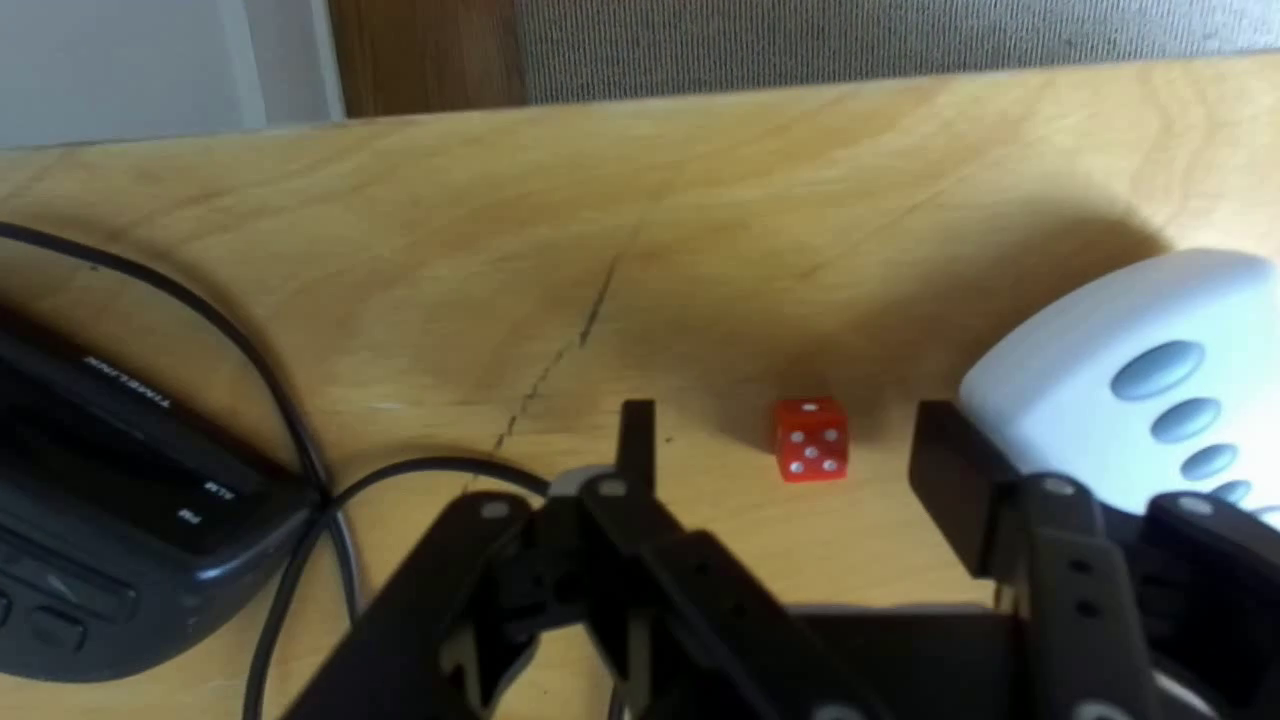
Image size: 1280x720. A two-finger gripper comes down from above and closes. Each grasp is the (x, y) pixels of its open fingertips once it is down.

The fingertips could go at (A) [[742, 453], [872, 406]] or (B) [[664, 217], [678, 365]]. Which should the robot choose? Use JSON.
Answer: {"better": "A", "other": "misses"}

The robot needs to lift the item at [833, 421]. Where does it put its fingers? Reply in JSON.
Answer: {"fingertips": [[729, 435], [882, 426]]}

